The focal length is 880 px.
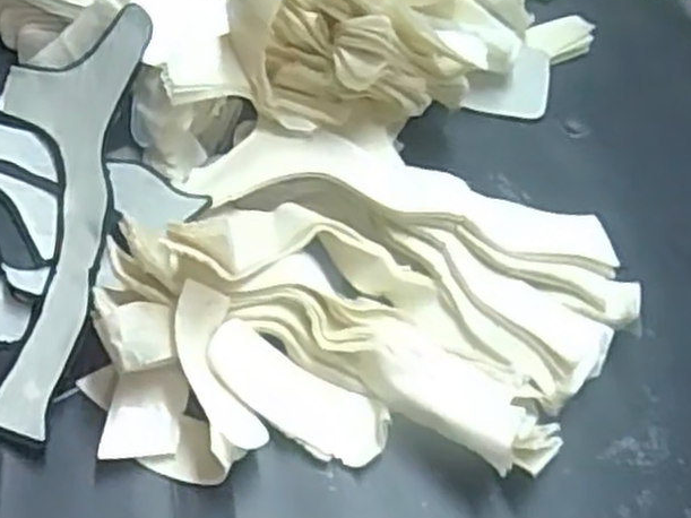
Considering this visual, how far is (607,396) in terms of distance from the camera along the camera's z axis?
1.214ft

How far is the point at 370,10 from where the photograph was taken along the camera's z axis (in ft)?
1.17

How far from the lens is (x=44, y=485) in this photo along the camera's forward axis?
0.33 metres

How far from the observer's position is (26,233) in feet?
1.23

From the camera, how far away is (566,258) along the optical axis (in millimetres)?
379

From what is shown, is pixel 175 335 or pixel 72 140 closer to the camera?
pixel 175 335

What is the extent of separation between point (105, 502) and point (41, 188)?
0.14 meters

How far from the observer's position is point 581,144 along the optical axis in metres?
0.46

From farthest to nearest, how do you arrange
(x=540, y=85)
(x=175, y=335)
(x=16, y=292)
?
(x=540, y=85) > (x=16, y=292) > (x=175, y=335)

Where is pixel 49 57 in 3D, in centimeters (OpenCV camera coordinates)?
(-14.4, -9.8, 41.6)

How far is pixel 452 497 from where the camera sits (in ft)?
1.12

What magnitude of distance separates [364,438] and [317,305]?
54 millimetres

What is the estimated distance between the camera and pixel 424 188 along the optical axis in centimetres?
37.5

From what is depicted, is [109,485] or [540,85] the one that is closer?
[109,485]

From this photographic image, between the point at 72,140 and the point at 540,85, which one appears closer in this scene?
the point at 72,140

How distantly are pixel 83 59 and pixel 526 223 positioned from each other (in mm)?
214

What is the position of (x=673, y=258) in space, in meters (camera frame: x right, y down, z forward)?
(0.153, -0.001, 0.424)

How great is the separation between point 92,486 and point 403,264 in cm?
15.0

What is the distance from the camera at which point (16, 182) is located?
38.9 cm

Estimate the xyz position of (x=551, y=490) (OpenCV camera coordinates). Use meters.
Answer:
(0.077, 0.087, 0.345)

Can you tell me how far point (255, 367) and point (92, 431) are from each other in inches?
2.66

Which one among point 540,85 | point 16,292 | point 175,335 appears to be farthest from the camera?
point 540,85

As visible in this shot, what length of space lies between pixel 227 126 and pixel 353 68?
2.95 inches
